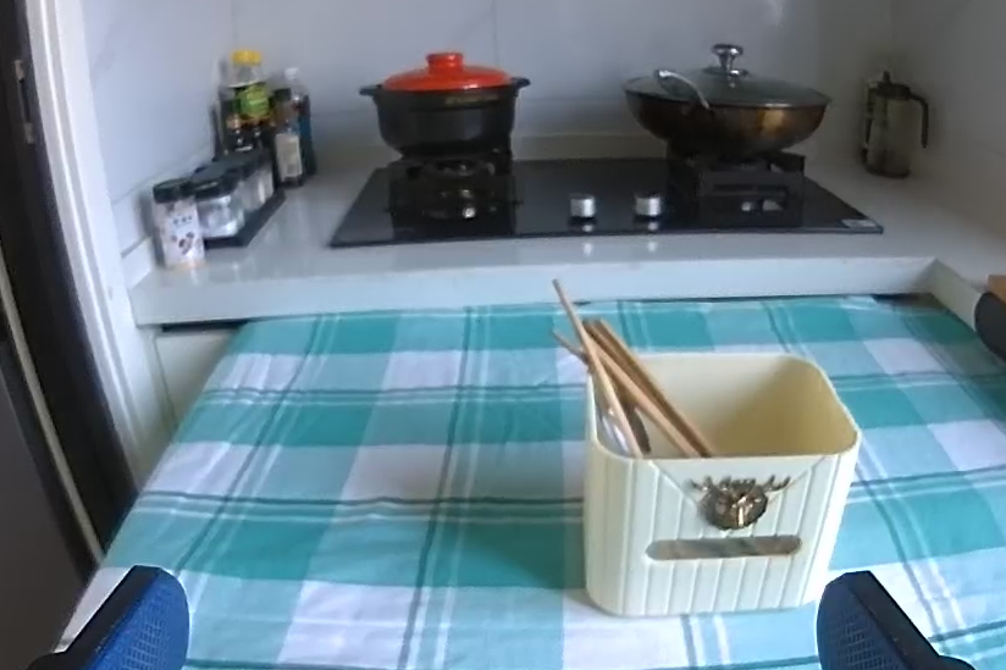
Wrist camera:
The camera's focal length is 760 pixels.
Query: With the stove at (487, 194) as the goal, is the required motion of the cream ribbed utensil box at (738, 531) to the left or to the right in the image?
Result: Left.
Query: Tell me: is the cream ribbed utensil box at (738, 531) closer to or farther from the camera than the red-lidded pot at (446, 106)?
Result: Closer.
Query: What 3D move in camera directions (left/right, up/down, forward/back) takes the red-lidded pot at (446, 106) to the position of the stove at (487, 194)?
Result: Right by 0.057 metres / down by 0.115 metres / forward by 0.061 metres.
